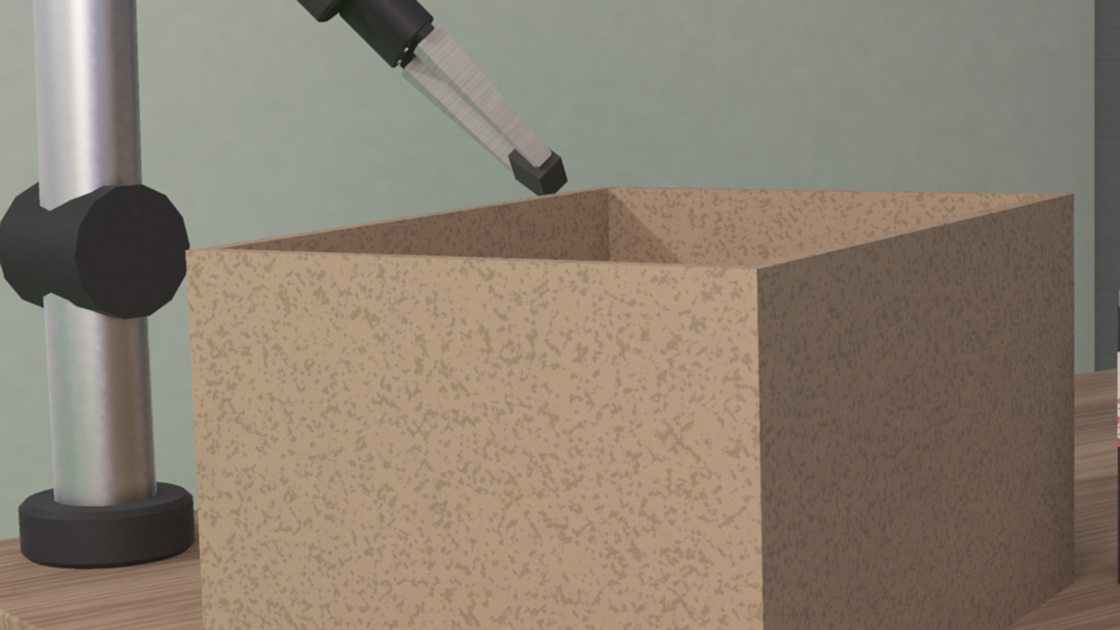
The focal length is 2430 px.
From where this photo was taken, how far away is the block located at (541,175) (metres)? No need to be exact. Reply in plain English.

The image puts the block located at (541,175) at a depth of 1.7 m.

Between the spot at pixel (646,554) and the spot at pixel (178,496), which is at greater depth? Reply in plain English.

Of the spot at pixel (646,554) and the spot at pixel (178,496), the one sitting further away is the spot at pixel (178,496).

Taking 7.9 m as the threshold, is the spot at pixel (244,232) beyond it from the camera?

no

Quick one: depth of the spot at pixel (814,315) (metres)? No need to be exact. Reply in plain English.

The depth at the spot at pixel (814,315) is 1.0 m.

